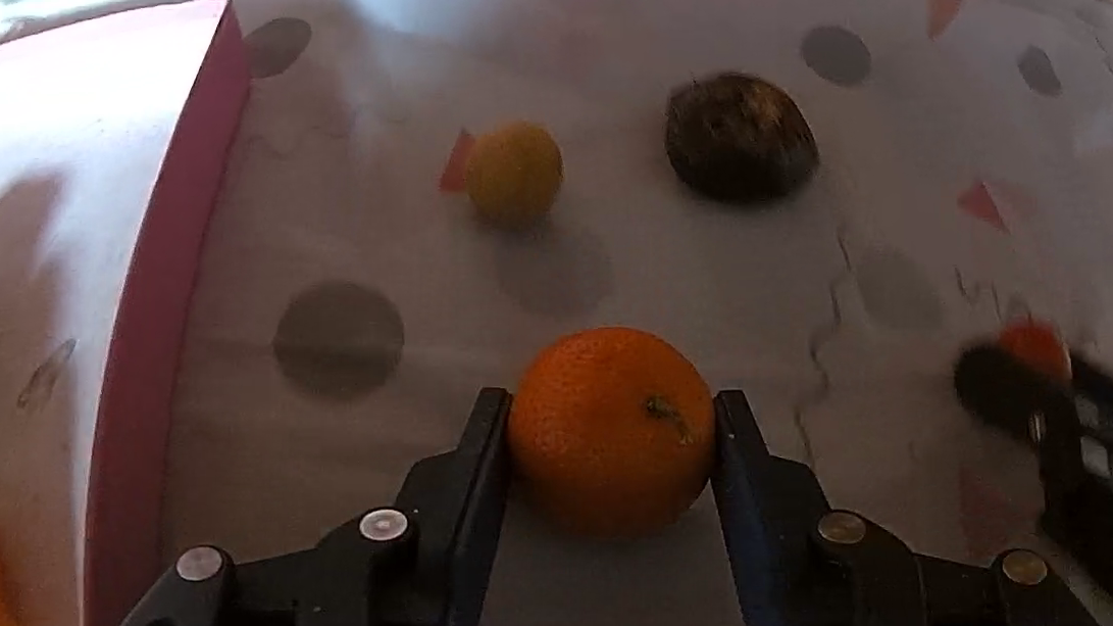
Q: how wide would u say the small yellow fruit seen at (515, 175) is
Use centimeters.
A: 2.5
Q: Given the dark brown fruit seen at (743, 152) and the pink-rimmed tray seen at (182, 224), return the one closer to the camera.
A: pink-rimmed tray
